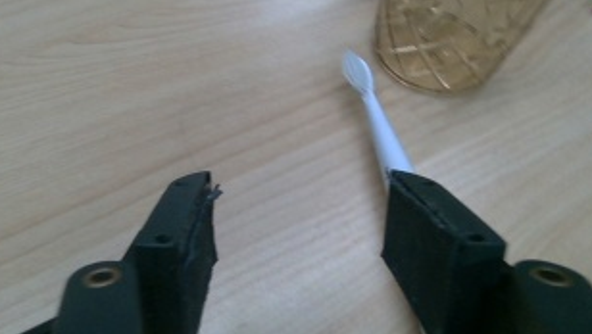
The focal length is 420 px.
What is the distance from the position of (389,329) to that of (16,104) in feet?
0.69

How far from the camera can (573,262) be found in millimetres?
192

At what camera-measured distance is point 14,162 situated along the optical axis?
188mm

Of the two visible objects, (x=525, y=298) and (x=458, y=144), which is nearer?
(x=525, y=298)

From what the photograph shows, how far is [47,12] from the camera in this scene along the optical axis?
24.0 centimetres

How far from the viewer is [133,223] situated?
17.9 cm

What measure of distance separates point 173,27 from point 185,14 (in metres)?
0.01

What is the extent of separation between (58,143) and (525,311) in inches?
7.99

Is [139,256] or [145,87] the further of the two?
[145,87]

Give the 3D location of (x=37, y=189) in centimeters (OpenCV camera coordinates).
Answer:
(-12.0, 1.0, 18.3)

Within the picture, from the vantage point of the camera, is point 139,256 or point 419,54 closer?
point 139,256

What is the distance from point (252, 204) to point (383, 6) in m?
0.12

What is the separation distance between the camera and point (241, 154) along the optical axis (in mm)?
203

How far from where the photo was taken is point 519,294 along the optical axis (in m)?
0.07

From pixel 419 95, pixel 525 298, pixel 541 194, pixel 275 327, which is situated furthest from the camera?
pixel 419 95

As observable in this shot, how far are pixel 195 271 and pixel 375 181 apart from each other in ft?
0.45

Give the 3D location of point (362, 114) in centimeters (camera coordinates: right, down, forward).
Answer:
(3.4, -2.7, 22.2)

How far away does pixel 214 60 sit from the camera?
0.23 metres

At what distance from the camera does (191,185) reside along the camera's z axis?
9.3 cm

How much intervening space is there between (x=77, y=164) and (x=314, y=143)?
0.378 ft

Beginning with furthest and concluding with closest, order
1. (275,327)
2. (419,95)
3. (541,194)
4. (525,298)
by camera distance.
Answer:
(419,95) → (541,194) → (275,327) → (525,298)

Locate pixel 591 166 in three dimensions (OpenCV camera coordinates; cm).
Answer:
(14.5, 0.0, 22.0)

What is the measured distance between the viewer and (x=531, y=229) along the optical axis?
0.20 m
